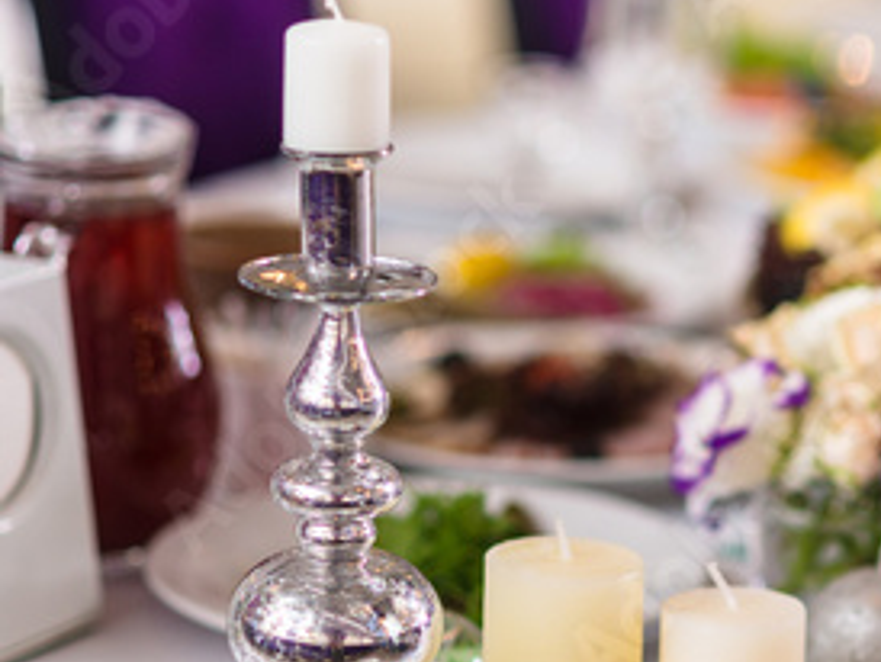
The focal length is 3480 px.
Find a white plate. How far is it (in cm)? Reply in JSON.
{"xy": [268, 528], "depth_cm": 180.9}
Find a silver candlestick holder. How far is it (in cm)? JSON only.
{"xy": [329, 608], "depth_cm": 140.6}
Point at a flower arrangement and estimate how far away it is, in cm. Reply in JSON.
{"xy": [853, 435], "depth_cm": 164.9}
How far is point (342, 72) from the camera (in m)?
1.34
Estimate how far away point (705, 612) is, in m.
1.49
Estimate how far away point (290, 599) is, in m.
1.41
